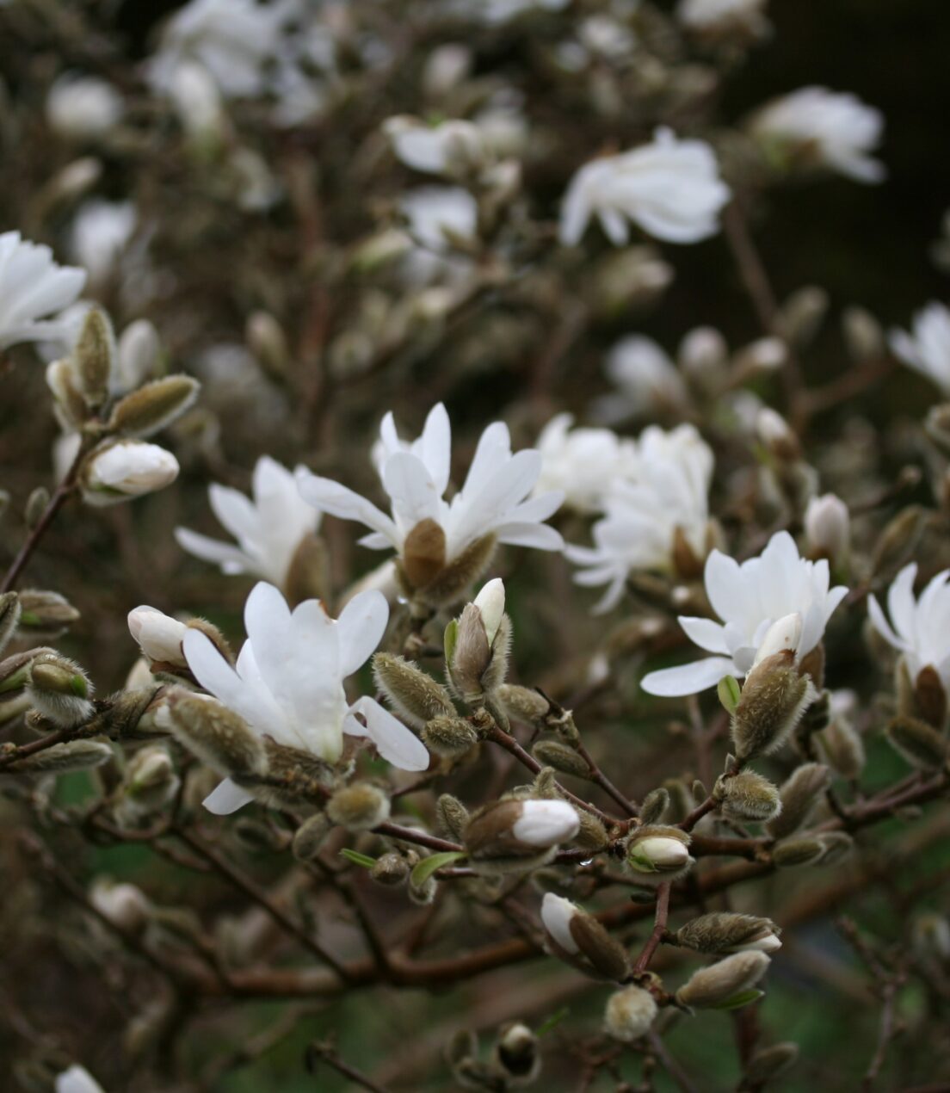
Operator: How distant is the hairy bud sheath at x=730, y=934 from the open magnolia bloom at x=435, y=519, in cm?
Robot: ~16.3 cm
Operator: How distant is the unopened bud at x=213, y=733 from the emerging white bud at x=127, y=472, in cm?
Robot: ~13.0 cm
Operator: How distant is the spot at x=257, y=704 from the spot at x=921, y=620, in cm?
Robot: ~22.7 cm
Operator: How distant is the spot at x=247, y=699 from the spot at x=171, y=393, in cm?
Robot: ~14.3 cm
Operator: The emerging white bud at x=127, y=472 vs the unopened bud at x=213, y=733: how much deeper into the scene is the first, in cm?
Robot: ~9.7 cm
